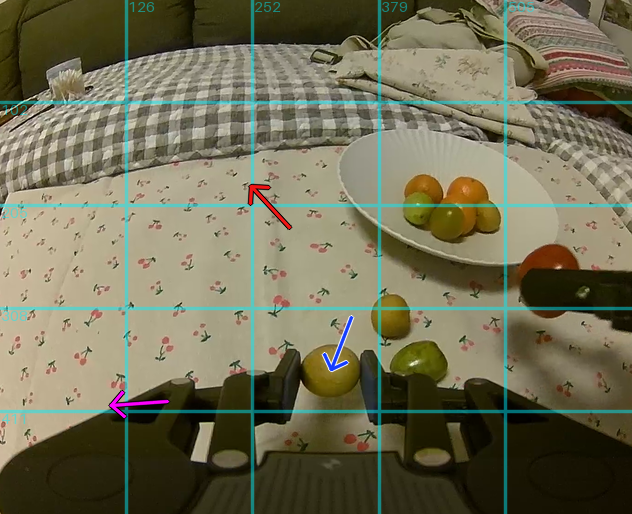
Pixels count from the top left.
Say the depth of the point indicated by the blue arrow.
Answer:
Approximately 5.4 inches
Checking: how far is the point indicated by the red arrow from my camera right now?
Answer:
Approximately 13.4 inches
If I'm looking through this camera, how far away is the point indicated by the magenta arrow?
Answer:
Approximately 7.1 inches
